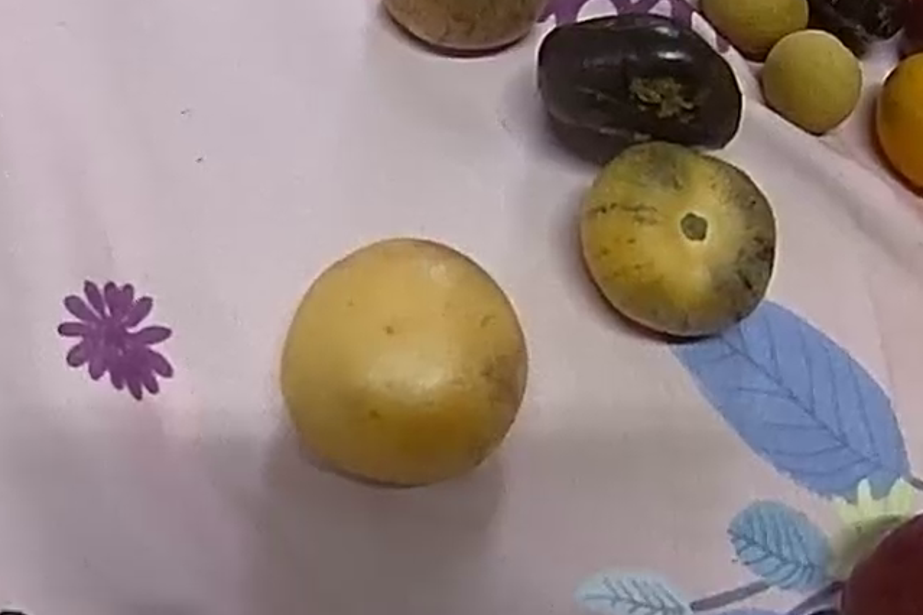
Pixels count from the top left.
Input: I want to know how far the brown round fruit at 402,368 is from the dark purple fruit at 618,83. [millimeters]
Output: Roughly 74 millimeters.
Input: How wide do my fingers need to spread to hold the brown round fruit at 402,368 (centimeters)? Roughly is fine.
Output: Around 4 centimeters, I'd say.
